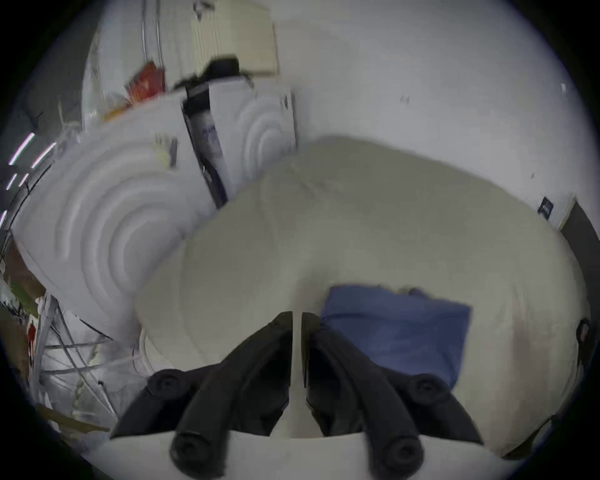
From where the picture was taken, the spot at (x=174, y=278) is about 31.2 cm away.
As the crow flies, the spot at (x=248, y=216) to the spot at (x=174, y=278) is 23.2 cm.
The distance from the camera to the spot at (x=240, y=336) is 23.2 cm.
